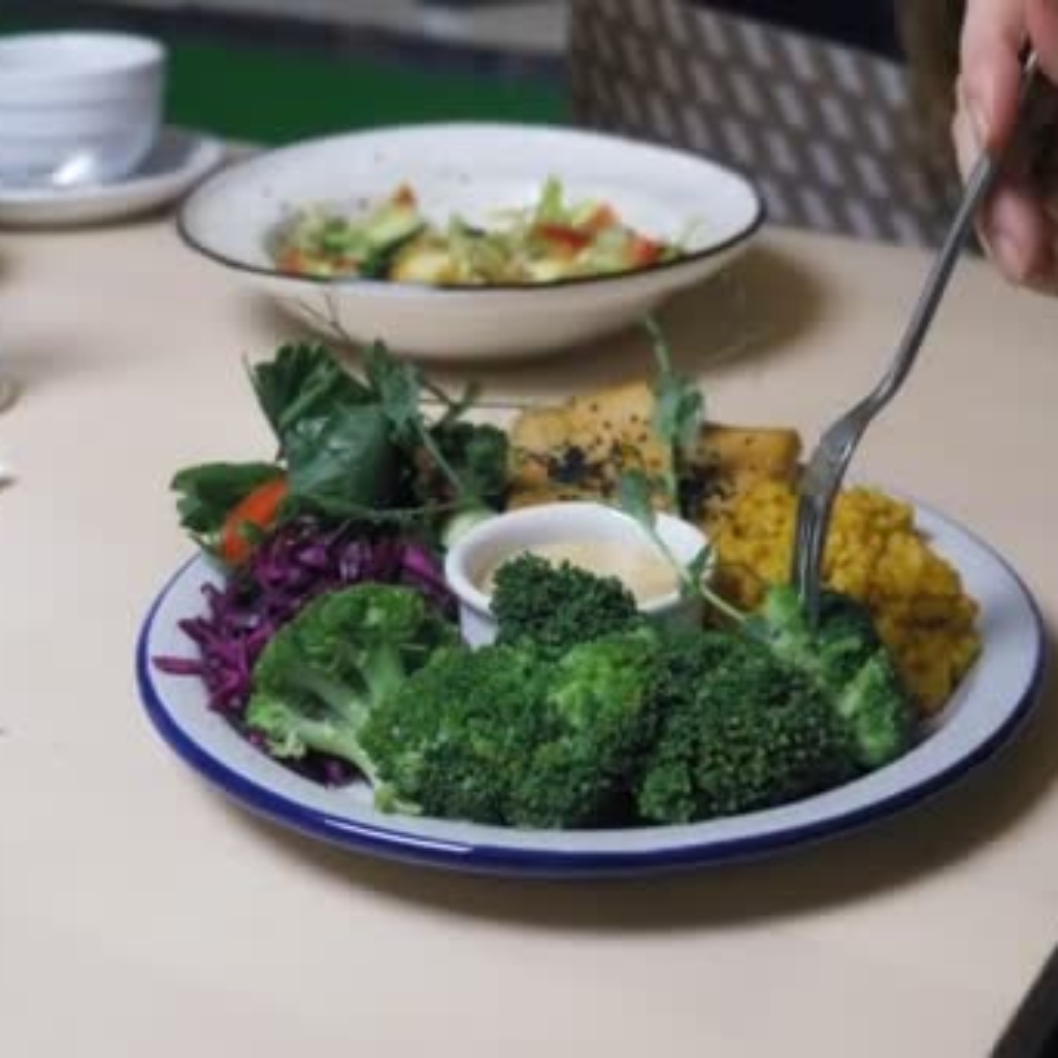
Prompt: Camera-to-silver fork near 880,397 range (millimetres)? No need to be exact. Answer in JSON.
Response: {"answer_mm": 911}

Prompt: The white ceramic bowl near 471,193 from the blue rim plate near 617,849, distance (millimetres)? No need to be exact. Answer in JSON.
Response: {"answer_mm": 549}

Prompt: Based on this photo, what's the distance between the shredded red cabbage near 292,592 and the silver fork near 880,397 (millimetres)? No need to be exact. Answer in JSON.
Response: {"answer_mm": 182}

Prompt: How long does the white ceramic bowl near 471,193 measure from end to end (millimetres)? No need to be exact. Answer in JSON.
Response: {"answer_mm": 231}

